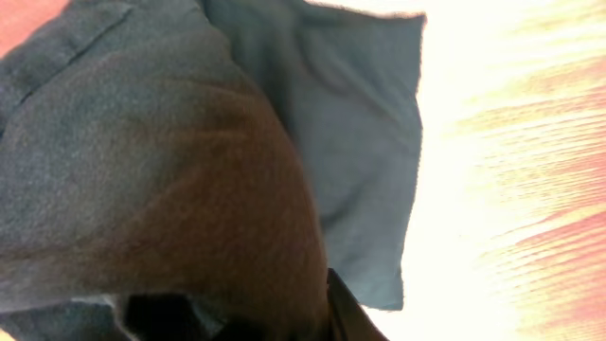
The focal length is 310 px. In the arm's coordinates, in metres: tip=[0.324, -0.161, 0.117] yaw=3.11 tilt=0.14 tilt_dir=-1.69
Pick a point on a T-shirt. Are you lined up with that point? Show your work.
T-shirt: pixel (190, 170)
Where the gripper would land: (301, 169)
Error right in the picture: about -0.049 m
Error up in the picture: about 0.019 m
Picture right, in the arm's axes = (cos(yaw), sin(yaw)) = (cos(3.11), sin(3.11)) = (-1.000, 0.032)
Picture up, in the arm's axes = (-sin(yaw), cos(yaw)) = (-0.032, -1.000)
Move = error right * picture right + error up * picture up = -0.049 * (-1.000, 0.032) + 0.019 * (-0.032, -1.000) = (0.048, -0.021) m
New position = tip + move = (0.324, -0.161) + (0.048, -0.021) = (0.372, -0.182) m
Distance to move = sqrt(0.048^2 + (-0.021)^2) = 0.052 m
Lined up (within 0.02 m)? 0.052 >= 0.02, so no
